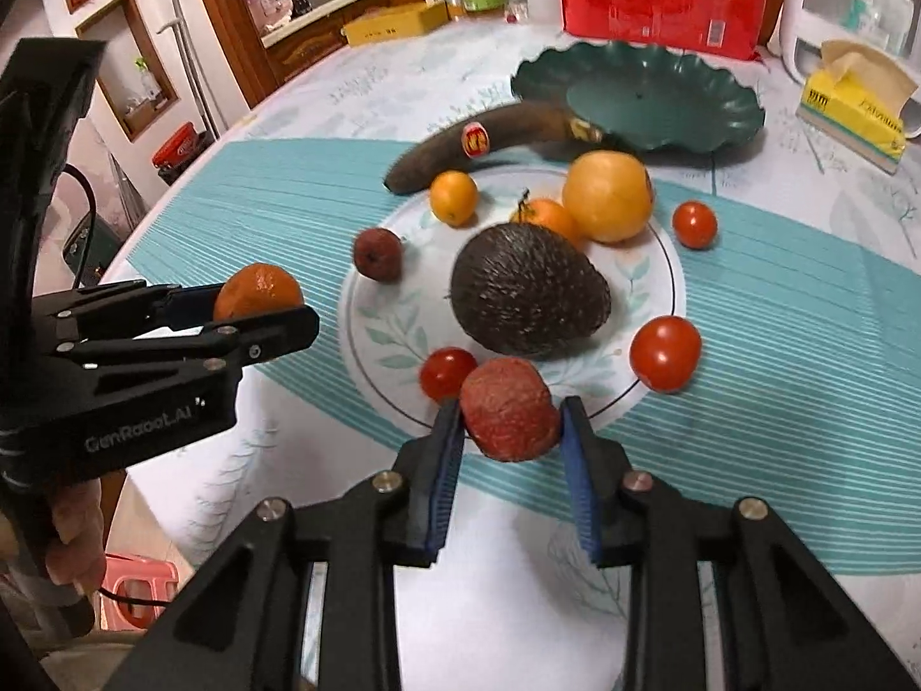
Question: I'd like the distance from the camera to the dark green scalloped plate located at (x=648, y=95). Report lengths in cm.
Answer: 32.3 cm

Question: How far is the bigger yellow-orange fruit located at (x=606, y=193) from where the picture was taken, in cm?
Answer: 19.6 cm

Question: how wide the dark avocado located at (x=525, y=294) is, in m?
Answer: 0.062 m

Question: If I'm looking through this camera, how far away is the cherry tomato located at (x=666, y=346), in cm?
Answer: 15.8 cm

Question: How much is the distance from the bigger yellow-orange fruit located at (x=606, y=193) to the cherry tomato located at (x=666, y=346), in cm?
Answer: 8.7 cm

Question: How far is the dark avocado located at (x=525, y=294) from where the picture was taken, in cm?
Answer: 15.4 cm

